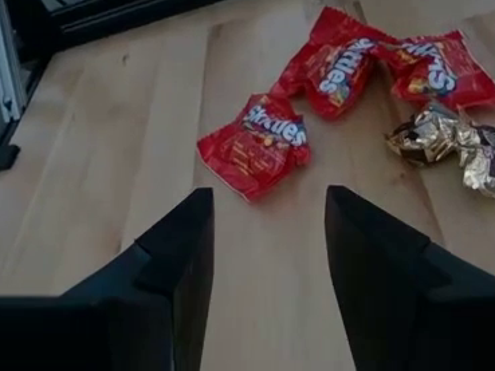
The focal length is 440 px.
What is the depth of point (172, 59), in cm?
40.9
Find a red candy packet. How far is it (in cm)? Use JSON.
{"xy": [251, 152], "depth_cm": 27.9}
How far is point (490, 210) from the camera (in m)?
0.212
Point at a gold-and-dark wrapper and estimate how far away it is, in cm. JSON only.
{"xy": [421, 141], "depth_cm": 23.1}
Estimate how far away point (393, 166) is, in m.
0.248
